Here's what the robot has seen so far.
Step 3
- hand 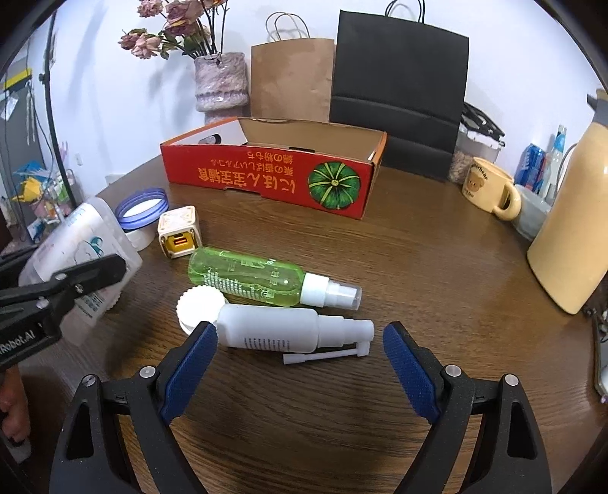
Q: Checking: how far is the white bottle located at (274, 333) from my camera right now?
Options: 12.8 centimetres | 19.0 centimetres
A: 12.8 centimetres
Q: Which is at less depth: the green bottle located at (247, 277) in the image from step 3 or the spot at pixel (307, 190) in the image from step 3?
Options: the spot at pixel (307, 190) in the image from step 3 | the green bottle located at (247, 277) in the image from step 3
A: the green bottle located at (247, 277) in the image from step 3
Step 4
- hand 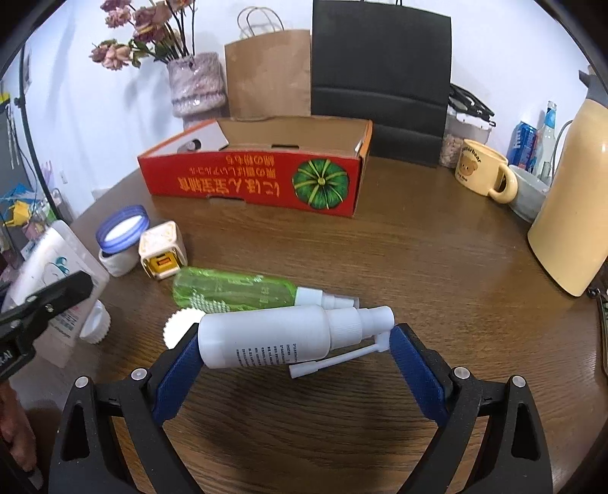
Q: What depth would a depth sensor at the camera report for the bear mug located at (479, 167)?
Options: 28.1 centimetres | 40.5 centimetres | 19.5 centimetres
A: 28.1 centimetres
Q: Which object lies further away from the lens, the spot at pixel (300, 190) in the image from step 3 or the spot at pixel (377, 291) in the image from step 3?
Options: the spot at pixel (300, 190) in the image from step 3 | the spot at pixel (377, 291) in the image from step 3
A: the spot at pixel (300, 190) in the image from step 3
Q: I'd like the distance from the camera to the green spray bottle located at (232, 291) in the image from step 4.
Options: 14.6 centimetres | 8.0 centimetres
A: 14.6 centimetres
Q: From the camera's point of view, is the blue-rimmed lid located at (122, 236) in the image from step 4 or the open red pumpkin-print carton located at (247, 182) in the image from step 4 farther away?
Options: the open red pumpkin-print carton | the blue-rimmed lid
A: the open red pumpkin-print carton
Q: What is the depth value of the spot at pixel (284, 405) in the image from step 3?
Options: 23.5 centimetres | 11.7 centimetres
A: 11.7 centimetres
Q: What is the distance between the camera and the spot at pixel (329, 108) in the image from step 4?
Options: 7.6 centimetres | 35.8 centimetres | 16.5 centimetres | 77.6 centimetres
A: 35.8 centimetres
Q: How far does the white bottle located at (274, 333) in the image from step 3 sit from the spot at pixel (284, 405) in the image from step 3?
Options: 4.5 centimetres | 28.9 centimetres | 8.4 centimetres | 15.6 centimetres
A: 4.5 centimetres
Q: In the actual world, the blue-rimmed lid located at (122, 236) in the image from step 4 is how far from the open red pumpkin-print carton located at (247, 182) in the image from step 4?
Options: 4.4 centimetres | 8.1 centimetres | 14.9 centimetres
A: 14.9 centimetres
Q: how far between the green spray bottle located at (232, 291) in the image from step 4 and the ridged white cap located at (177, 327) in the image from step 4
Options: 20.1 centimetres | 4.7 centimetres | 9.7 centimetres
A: 4.7 centimetres
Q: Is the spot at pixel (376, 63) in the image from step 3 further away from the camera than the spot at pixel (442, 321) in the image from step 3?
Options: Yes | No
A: Yes
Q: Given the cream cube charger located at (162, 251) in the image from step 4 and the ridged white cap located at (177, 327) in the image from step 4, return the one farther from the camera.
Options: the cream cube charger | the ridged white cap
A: the cream cube charger
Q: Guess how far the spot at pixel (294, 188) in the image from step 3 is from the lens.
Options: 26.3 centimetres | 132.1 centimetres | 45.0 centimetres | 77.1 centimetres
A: 26.3 centimetres
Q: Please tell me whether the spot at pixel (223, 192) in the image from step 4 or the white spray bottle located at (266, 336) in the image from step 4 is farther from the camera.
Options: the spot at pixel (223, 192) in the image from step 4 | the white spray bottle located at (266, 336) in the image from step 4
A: the spot at pixel (223, 192) in the image from step 4
